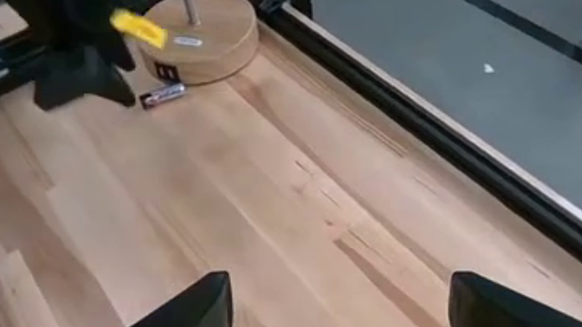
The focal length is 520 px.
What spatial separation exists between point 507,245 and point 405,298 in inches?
3.93

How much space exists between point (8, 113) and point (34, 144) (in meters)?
0.07

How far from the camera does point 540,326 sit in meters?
0.08

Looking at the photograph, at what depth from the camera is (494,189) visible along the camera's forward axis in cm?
46.3

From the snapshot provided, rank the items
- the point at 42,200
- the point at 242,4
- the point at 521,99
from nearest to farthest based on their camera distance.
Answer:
the point at 42,200
the point at 242,4
the point at 521,99

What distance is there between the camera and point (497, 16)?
2.04 m

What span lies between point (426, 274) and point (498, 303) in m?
0.35

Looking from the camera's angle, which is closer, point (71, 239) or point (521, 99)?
point (71, 239)

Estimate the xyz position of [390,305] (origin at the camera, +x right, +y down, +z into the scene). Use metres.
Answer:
(0.079, 0.113, 0.407)

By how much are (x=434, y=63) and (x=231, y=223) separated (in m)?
1.58

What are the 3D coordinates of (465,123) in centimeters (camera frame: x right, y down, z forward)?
(55.8, -12.7, 168.1)

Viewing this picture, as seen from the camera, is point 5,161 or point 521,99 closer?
point 5,161

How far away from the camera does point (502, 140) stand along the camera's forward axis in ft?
5.33

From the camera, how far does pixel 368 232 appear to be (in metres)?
0.45

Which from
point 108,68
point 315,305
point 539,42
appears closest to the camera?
point 315,305

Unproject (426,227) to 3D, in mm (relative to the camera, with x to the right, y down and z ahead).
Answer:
(117, 56, 450)

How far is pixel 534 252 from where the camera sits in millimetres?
424

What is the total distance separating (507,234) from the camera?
0.44 metres

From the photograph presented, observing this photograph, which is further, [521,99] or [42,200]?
[521,99]

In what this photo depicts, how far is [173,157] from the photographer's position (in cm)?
53.2

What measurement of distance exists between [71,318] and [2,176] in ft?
0.64

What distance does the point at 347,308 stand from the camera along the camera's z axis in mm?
409

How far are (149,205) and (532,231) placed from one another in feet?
1.13
